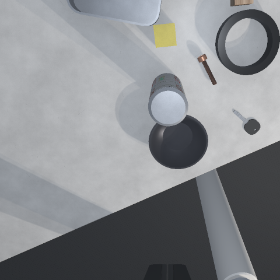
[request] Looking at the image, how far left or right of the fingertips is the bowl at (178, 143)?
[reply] 1.6 cm to the right
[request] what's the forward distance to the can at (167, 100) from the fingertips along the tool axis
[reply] 26.7 cm
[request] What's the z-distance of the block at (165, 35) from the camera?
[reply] 43.1 cm
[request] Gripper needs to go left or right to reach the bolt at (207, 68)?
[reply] Right
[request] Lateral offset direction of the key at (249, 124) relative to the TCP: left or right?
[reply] Right
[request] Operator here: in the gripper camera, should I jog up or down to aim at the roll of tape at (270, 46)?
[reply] Up
